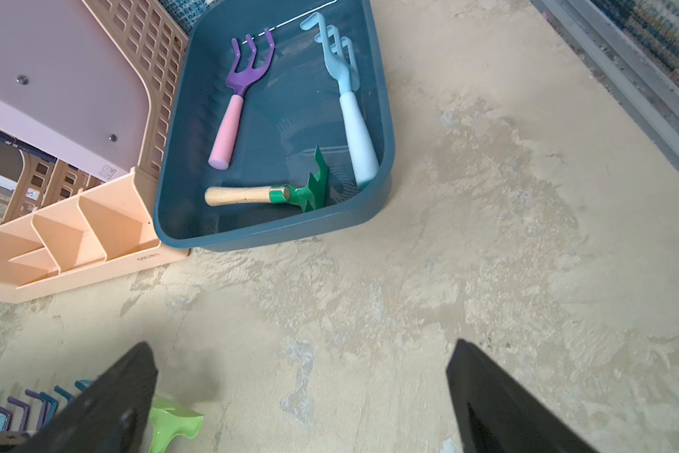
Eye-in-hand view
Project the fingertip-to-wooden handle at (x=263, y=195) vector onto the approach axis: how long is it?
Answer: 9.6 inches.
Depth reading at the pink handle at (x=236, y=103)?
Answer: 17.1 inches.
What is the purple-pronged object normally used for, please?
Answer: Loosening or raking soil
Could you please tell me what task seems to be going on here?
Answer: Small garden tools seem to be being sorted into a container.
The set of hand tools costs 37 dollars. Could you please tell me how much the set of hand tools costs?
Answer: 37 dollars
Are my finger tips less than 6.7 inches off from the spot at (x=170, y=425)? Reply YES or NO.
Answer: NO.
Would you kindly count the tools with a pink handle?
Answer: There is one tool with a pink handle.
